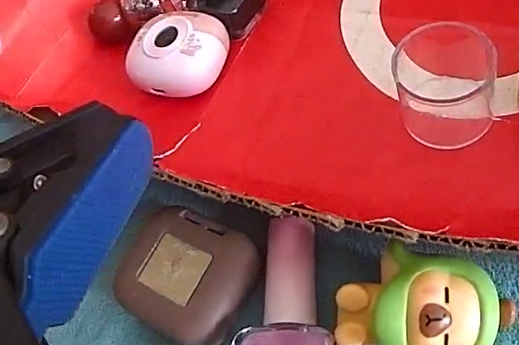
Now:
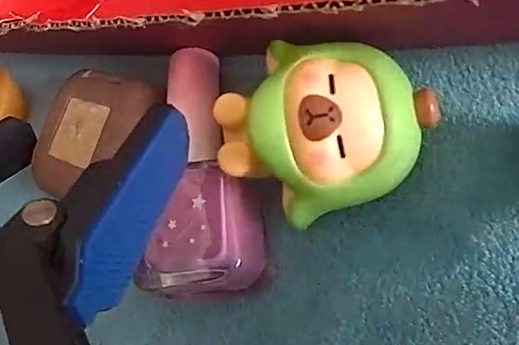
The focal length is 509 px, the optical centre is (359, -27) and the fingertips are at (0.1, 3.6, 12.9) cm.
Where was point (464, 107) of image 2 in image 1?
out of view
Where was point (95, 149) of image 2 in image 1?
[193, 293]
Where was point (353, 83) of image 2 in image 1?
[462, 296]
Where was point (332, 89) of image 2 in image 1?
[447, 300]
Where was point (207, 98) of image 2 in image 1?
[309, 269]
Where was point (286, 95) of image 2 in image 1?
[409, 300]
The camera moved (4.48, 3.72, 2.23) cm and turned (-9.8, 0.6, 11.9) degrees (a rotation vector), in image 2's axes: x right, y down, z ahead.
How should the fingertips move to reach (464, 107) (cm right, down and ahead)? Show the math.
Same point in image 1: out of view, so can't triangulate
Depth by eye: about 12.9 cm
Right of the camera: about 2.8 cm
Down from the camera: about 3.6 cm
From the fingertips = (right, down, depth) - fingertips = (2.8, 3.6, 12.9) - (0.1, 3.6, 12.9) = (2.7, 0.0, 0.0) cm
If I closed now, would that point be between the fingertips? maybe
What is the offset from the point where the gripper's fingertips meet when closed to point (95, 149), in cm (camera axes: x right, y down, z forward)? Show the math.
Same point in image 1: (193, 293)
Lens distortion: too large to triangulate
Depth by eye: about 13.5 cm
Right of the camera: about -8.1 cm
Down from the camera: about 5.4 cm
From the fingertips = (right, down, depth) - fingertips = (-8.1, 5.4, 13.5) - (0.1, 3.6, 12.9) = (-8.2, 1.8, 0.6) cm
If I closed now, would that point be between the fingertips? no
